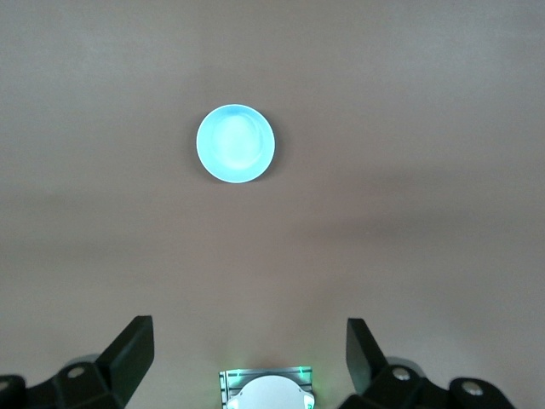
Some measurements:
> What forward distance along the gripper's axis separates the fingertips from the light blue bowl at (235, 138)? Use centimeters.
The light blue bowl at (235, 138): 39.7 centimeters.
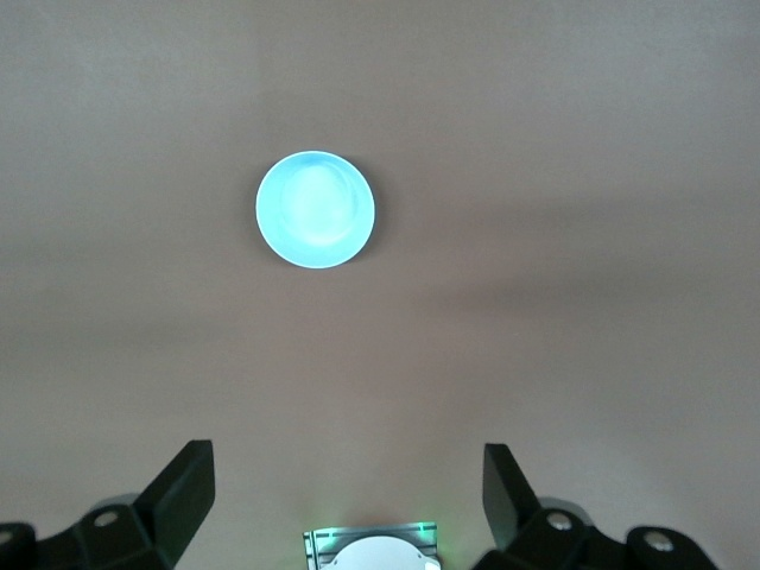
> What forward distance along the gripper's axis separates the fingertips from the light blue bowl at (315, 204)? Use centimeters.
The light blue bowl at (315, 204): 35.7 centimeters.
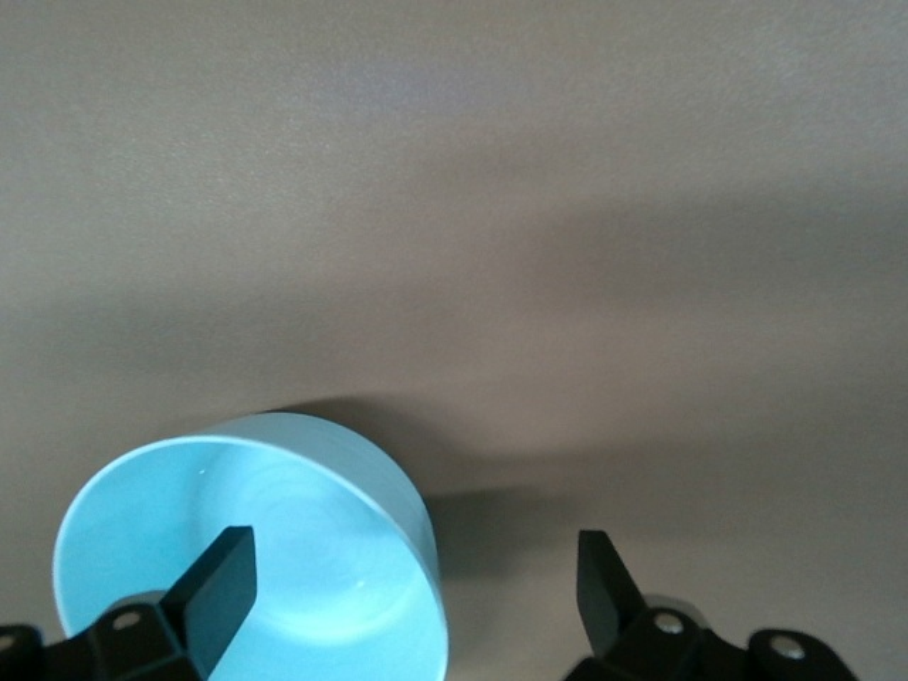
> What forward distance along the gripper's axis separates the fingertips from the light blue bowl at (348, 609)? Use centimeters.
The light blue bowl at (348, 609): 3.5 centimeters.
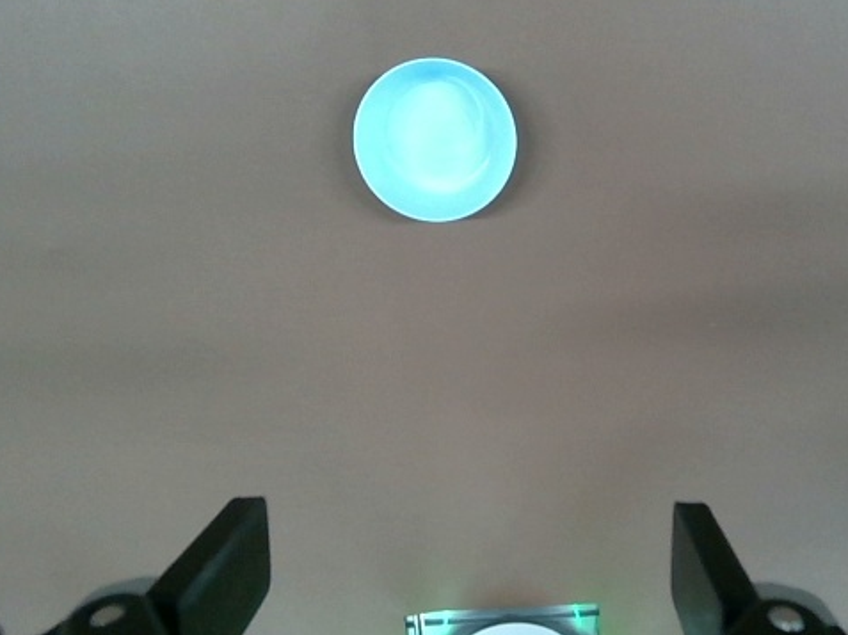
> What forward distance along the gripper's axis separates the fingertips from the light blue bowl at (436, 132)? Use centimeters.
The light blue bowl at (436, 132): 39.8 centimeters.
